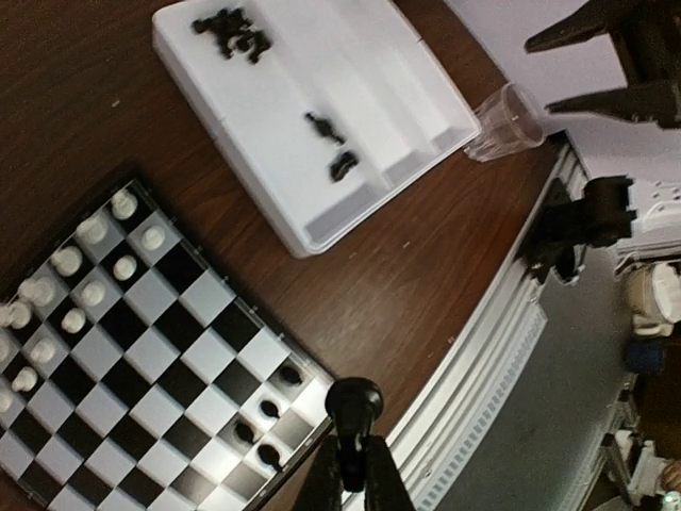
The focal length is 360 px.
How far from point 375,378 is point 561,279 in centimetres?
36.0

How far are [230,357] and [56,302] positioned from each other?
14.6cm

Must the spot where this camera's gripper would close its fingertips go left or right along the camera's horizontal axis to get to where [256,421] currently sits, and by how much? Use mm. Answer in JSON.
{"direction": "left", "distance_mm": 77}

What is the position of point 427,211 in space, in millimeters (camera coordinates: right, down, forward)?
(87, -61, 392)

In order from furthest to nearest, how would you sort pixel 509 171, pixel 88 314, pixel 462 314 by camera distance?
pixel 509 171 → pixel 462 314 → pixel 88 314

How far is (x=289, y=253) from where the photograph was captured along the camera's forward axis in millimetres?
315

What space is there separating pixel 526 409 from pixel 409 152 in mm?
383

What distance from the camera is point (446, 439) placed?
37.2 centimetres

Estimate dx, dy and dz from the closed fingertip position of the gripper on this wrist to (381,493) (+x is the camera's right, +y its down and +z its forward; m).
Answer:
(0.005, -0.006, -0.029)

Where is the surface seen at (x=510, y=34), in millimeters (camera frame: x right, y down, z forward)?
(275, -397, 484)

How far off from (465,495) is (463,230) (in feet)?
1.111

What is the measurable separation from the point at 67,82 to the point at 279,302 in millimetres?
291

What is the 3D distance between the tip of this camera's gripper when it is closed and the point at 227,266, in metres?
0.213

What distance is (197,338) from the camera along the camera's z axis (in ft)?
0.840

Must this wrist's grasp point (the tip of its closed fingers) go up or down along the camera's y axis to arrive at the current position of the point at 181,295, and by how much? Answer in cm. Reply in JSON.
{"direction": "up", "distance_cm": 3.1}

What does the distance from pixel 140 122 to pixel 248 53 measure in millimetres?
128

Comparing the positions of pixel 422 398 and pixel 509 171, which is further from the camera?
pixel 509 171

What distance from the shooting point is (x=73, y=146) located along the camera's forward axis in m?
0.231

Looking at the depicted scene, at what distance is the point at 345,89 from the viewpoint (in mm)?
354

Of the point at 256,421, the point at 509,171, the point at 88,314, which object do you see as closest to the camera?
the point at 88,314

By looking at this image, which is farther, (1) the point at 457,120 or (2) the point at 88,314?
(1) the point at 457,120

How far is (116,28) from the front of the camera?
0.248m

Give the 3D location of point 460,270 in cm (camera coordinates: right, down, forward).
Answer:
(12.9, 0.5, 40.6)

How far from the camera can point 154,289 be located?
24.4 cm

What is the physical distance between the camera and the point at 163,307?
0.807ft

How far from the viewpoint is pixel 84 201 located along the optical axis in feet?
0.758

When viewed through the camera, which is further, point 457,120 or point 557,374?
point 557,374
